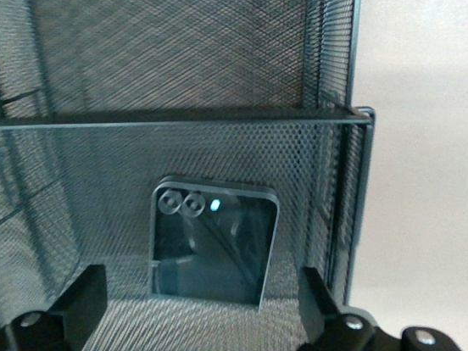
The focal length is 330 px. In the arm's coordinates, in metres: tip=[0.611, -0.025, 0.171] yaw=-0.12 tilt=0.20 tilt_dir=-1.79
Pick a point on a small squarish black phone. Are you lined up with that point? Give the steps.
Small squarish black phone: at (213, 243)
Spot straight below the gripper: (209, 241)
Error right in the image: about 0.002 m
Error up in the image: about -0.002 m
Image right, in the arm's axes = (cos(yaw), sin(yaw)) = (cos(-0.12), sin(-0.12)) = (0.993, -0.120)
Image up, in the arm's axes = (-sin(yaw), cos(yaw)) = (0.120, 0.993)
Move = error right * image right + error up * image up = 0.002 * (0.993, -0.120) + (-0.002) * (0.120, 0.993) = (0.002, -0.002) m
Goal = tip + move = (0.611, -0.025) + (0.002, -0.002) = (0.613, -0.027) m
Length of the move = sqrt(0.002^2 + (-0.002)^2) = 0.003 m
Lined up (within 0.02 m)? 0.003 < 0.02, so yes
